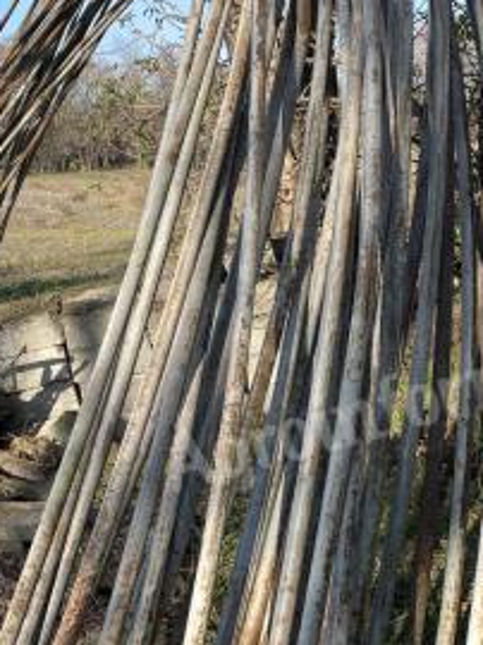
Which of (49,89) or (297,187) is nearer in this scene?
(297,187)

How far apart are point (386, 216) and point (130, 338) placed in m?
0.60

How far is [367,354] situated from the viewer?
6.40 feet

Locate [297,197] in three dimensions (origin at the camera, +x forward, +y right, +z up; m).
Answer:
(2.16, 0.12, 0.26)

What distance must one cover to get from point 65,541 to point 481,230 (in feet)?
4.69

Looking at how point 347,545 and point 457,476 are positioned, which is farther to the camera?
point 457,476

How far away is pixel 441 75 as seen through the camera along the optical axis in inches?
93.1

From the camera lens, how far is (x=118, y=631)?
1.92 metres

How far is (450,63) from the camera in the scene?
7.84 feet

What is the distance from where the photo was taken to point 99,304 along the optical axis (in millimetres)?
5039

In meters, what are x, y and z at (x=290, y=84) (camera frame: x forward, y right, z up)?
(2.38, 0.11, 0.54)

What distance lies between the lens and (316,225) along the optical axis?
221 cm

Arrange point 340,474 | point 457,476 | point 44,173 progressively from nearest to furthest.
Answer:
1. point 340,474
2. point 457,476
3. point 44,173

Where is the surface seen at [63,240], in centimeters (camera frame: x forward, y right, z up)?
(1094, -185, 84)

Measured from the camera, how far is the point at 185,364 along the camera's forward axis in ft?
6.91

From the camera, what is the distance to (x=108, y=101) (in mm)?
6578

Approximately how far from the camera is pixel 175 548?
204 centimetres

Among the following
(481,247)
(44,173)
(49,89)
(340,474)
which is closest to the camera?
(340,474)

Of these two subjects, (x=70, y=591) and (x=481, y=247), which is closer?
(x=70, y=591)

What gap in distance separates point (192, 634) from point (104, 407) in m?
0.57

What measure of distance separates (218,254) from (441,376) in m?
0.64

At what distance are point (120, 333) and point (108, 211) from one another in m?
12.4

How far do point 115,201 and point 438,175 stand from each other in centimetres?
1317
